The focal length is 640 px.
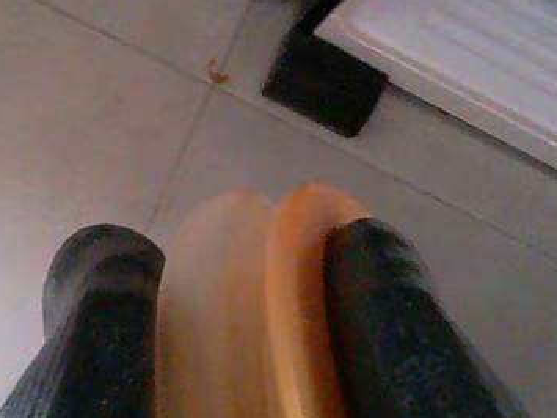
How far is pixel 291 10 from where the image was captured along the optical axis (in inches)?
25.91

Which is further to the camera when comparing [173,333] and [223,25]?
[223,25]

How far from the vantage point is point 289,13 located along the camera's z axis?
0.658m

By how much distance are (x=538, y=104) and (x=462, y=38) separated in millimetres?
100

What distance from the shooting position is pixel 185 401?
75 millimetres

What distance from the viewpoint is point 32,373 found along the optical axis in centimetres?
6.5

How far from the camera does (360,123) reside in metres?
0.663

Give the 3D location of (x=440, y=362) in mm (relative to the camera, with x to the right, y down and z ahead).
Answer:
(15, 15, 64)

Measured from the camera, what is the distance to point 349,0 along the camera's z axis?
1.880 ft

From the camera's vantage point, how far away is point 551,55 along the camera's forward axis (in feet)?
2.096

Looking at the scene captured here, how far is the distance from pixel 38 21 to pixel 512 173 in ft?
1.672

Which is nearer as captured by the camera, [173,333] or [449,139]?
[173,333]

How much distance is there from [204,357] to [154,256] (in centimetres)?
2.1

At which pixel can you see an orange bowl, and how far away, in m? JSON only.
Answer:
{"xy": [273, 395], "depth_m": 0.067}

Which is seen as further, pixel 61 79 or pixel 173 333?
pixel 61 79

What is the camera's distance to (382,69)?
65.7cm

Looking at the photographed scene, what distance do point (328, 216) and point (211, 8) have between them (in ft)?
1.930

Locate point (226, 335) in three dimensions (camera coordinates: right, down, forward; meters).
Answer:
(-0.006, 0.015, 0.077)
